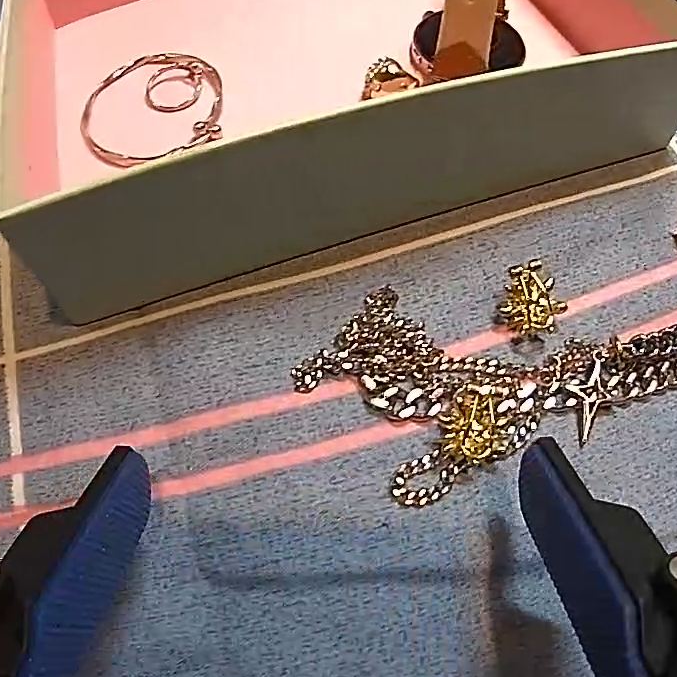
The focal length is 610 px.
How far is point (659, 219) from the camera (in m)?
0.171
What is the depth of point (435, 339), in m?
0.154
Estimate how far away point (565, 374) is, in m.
0.149
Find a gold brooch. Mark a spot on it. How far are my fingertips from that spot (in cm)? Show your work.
Where the fingertips would meet: pixel (334, 447), depth ≈ 13.1 cm
Gold brooch: pixel (527, 311), depth ≈ 15.4 cm
Ahead = object depth - fingertip depth = 15.4 - 13.1 = 2.3 cm
Right of the fingertips ≈ 5.0 cm
Down from the fingertips ≈ -2.9 cm
Straight-line distance = √(ahead² + right² + down²) = √(2.3² + 5.0² + (-2.9)²) = 6.2 cm
